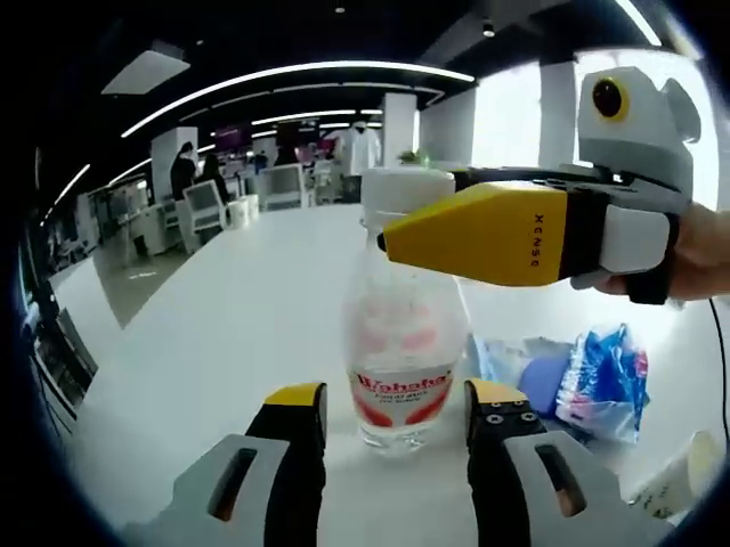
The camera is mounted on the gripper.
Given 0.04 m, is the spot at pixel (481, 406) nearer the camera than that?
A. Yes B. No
B
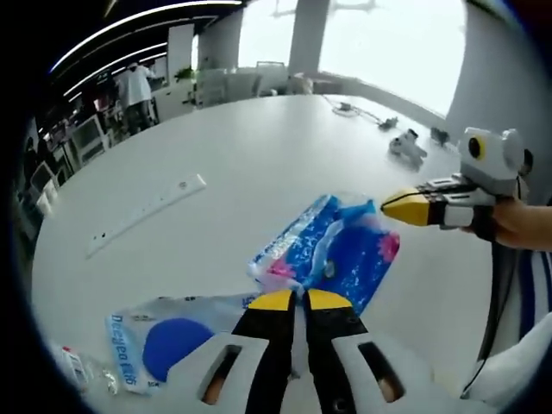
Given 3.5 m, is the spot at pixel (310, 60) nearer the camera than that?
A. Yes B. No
A
